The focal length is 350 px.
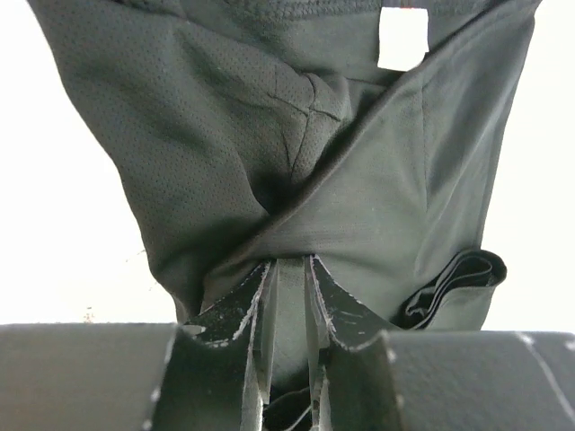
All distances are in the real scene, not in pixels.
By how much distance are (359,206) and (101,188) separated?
0.100 m

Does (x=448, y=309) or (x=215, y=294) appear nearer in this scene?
(x=215, y=294)

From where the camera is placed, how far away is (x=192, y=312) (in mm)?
130

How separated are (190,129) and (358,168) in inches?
2.88

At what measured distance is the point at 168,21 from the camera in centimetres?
8.8

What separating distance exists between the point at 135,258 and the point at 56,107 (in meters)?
0.051

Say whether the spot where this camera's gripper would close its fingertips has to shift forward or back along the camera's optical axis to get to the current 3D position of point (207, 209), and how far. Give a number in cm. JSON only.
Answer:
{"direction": "back", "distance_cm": 3.6}

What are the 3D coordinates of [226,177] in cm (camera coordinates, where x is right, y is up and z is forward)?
(-2.1, 1.3, 11.2)

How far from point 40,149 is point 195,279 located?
61mm

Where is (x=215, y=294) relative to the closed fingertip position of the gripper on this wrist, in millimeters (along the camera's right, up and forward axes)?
(-27, -10, -18)

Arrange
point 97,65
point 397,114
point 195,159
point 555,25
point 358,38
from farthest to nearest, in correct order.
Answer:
1. point 555,25
2. point 397,114
3. point 358,38
4. point 195,159
5. point 97,65

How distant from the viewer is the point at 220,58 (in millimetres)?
98

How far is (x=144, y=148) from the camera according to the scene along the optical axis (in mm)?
99

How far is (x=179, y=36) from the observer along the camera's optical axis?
9.1cm

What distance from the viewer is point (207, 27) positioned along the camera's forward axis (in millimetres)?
98

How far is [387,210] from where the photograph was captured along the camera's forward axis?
0.172 metres

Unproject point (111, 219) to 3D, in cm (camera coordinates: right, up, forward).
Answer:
(-5.6, -0.1, 10.9)

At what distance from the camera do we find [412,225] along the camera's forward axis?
0.647ft

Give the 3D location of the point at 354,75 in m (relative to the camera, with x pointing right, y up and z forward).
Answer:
(0.024, 0.054, 0.135)

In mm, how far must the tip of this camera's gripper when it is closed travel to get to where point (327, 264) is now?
21

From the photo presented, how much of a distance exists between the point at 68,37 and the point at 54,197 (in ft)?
0.141

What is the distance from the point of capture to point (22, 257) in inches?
3.86

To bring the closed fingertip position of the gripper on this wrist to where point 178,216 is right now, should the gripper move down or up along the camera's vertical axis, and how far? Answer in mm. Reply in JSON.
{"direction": "up", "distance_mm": 19}

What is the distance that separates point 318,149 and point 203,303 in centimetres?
7.1

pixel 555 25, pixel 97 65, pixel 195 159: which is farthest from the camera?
pixel 555 25

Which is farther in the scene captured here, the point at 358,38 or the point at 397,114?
the point at 397,114

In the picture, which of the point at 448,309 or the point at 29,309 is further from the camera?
the point at 448,309
